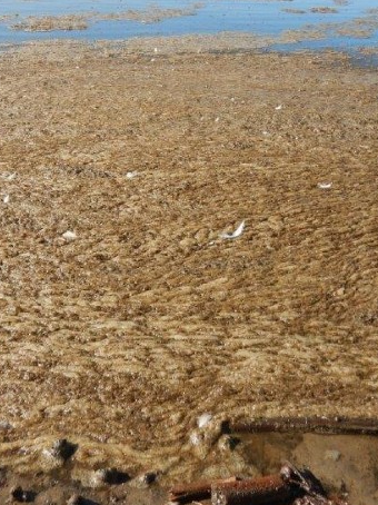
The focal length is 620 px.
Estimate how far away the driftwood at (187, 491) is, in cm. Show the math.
Edge pixels: (168, 496), (212, 489)
Actual size ≈ 15.8 cm
Size in pixels = √((212 - 168)² + (496 - 489)²) = 45 px
Distance from the camera = focal length · actual size / size in pixels = 620 · 15.8 / 45 = 217.7 cm
